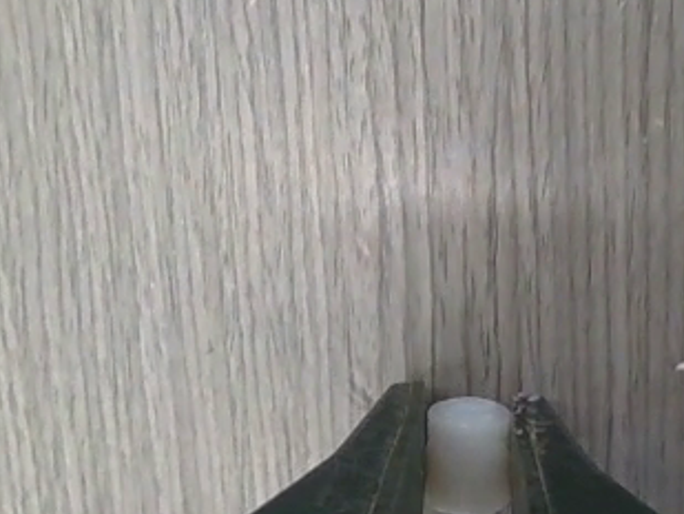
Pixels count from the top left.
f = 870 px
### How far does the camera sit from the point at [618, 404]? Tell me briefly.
About 14.3 cm from the camera.

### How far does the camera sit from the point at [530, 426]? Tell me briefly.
About 12.2 cm from the camera.

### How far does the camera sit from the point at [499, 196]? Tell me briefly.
About 14.4 cm from the camera.

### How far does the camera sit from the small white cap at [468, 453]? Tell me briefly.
About 14.0 cm from the camera.

